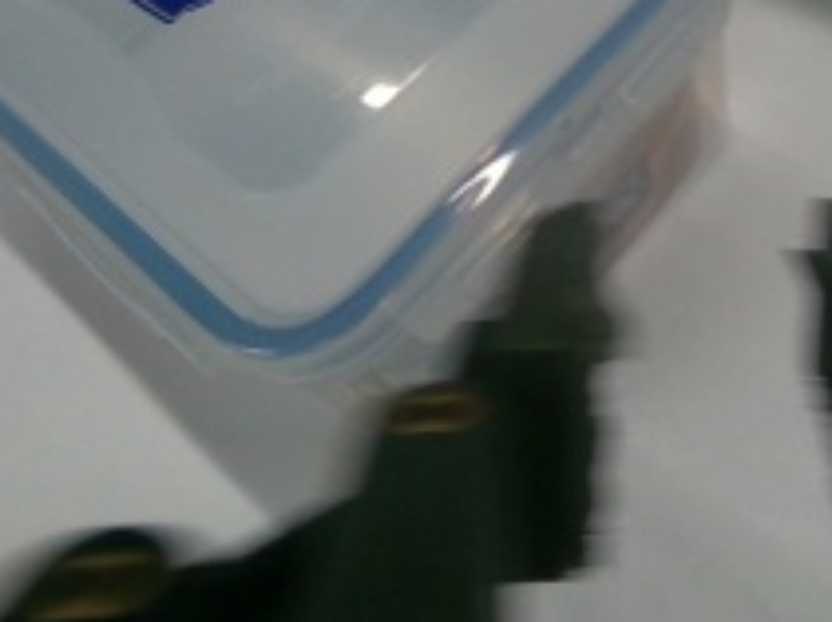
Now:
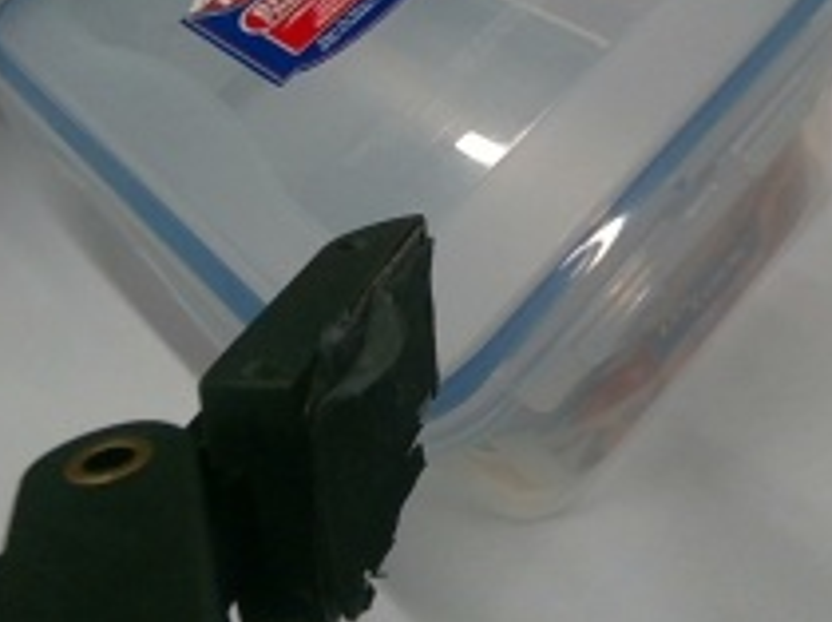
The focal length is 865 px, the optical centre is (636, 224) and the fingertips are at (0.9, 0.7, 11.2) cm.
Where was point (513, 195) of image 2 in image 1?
[403, 133]
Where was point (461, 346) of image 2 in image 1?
[350, 276]
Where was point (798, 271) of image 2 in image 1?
[690, 215]
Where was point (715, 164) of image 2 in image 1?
[601, 106]
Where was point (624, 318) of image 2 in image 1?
[510, 252]
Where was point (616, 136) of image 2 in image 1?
[505, 78]
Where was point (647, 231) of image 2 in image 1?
[533, 169]
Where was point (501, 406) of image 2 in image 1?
[388, 335]
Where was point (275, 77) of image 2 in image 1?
[163, 14]
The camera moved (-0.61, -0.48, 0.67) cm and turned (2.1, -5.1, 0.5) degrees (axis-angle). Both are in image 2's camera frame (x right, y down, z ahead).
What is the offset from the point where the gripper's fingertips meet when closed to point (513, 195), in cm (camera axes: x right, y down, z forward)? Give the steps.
In image 1: (403, 133)
Lens distortion: small
Corrected for the turn = (403, 133) rotated by (-2.1, 5.1, -0.5) degrees = (484, 168)
Shift in x = 484 - 513 = -29 px
Pixels from centre = 484 - 636 = -152 px
Depth = (focal length · move right - pixels from centre · move ahead) / shift = (865 · (-0.61) - (-152) · 0.67) / (-29) = (-527.65 - (-101.84)) / (-29) = -425.81 / (-29) = 14.7 cm
Right of the camera = (x - centre x) · depth / focal length = (513 - 636) · 14.7 / 865 = -2.1 cm
Down from the camera = (y - centre y) · depth / focal length = (195 - 224) · 14.7 / 865 = -0.5 cm
Offset = (right, down, depth) - fingertips = (-2.1, -0.5, 14.7) - (0.9, 0.7, 11.2) = (-3.0, -1.2, 3.5) cm
Between the fingers? no
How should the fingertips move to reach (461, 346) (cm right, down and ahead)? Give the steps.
In image 1: (350, 276)
Lens distortion: small
Corrected for the turn = (350, 276) rotated by (-2.1, 5.1, -0.5) degrees = (433, 308)
Shift in y = 308 - 346 = -38 px
Pixels from centre = 308 - 224 = 84 px
Depth = (focal length · move down - pixels from centre · move ahead) / shift = (865 · (-0.48) - 84 · 0.67) / (-38) = (-415.2 - 56.28) / (-38) = -471.48 / (-38) = 12.4 cm
Right of the camera = (x - centre x) · depth / focal length = (461 - 636) · 12.4 / 865 = -2.5 cm
Down from the camera = (y - centre y) · depth / focal length = (346 - 224) · 12.4 / 865 = 1.7 cm
Offset = (right, down, depth) - fingertips = (-2.5, 1.7, 12.4) - (0.9, 0.7, 11.2) = (-3.4, 1.0, 1.2) cm
Between the fingers? maybe
